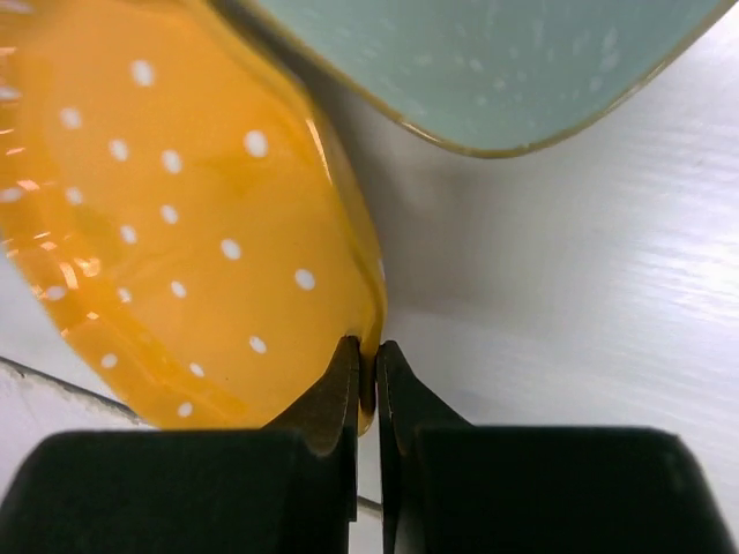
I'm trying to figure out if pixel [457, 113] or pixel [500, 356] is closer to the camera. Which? Pixel [457, 113]
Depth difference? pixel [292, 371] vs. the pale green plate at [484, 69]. 7.5 cm
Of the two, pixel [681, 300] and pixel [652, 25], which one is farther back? Pixel [681, 300]
